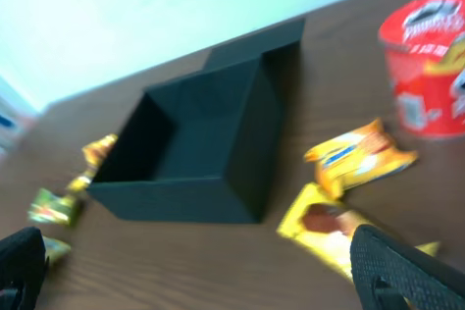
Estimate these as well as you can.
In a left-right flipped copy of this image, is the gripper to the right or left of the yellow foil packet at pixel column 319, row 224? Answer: right
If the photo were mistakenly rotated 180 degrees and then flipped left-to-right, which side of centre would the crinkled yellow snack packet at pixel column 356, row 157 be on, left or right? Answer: right
